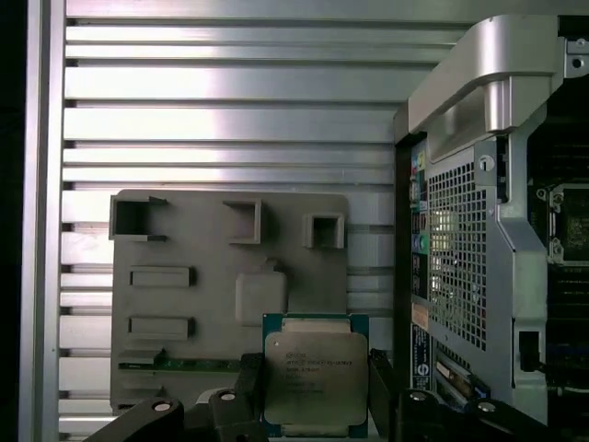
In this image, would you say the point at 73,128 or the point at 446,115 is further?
the point at 73,128

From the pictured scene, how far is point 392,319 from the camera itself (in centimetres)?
34.7

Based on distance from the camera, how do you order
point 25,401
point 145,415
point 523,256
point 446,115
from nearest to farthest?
point 145,415, point 523,256, point 446,115, point 25,401

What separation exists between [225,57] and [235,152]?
9.3 cm

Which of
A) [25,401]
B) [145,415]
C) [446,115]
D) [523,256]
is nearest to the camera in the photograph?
[145,415]

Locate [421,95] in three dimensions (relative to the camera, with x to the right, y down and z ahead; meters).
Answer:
(0.094, -0.094, 0.265)

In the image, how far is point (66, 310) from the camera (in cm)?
34.7

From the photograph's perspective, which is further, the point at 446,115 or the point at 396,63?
the point at 396,63

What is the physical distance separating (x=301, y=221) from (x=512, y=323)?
19.8 cm

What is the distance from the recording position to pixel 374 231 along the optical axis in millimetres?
349

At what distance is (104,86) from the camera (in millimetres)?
350

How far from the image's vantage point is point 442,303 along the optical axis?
26.3 centimetres

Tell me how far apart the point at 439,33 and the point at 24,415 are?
53.9 centimetres

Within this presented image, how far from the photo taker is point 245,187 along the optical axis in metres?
0.35

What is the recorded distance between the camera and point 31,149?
0.35 metres

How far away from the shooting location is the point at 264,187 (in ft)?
1.15

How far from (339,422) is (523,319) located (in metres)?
0.10

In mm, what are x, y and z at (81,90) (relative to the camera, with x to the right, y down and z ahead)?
(-205, -130, 350)

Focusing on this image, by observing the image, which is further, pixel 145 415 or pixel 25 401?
pixel 25 401

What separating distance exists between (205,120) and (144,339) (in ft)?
0.70

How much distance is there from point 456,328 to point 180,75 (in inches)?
12.70

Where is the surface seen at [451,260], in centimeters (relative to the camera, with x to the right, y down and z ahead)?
(10.9, 2.4, 25.1)

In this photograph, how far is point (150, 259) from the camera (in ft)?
1.12
